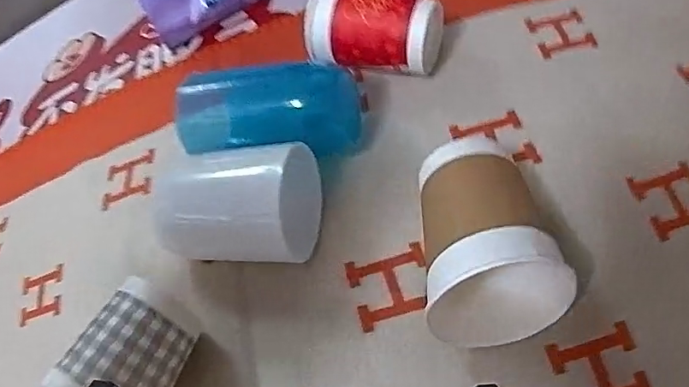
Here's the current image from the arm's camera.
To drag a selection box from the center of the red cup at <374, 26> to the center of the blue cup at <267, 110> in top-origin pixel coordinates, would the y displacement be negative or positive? Positive
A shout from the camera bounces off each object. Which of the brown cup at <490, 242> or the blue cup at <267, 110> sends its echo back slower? The blue cup
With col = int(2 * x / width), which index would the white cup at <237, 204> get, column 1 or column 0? Column 0
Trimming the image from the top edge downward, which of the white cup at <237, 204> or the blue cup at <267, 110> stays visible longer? The white cup
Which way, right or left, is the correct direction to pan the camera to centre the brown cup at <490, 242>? Right
